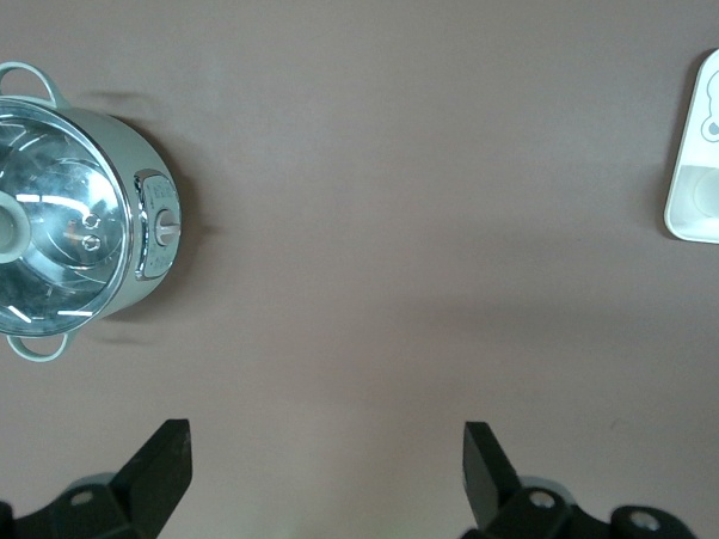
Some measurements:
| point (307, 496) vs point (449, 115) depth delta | 0.105 m |
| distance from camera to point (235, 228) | 0.590 m |
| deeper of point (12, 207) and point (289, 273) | point (289, 273) |
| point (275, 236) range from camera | 0.589 m |
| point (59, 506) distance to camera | 0.102 m |
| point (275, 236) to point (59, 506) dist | 0.498 m |
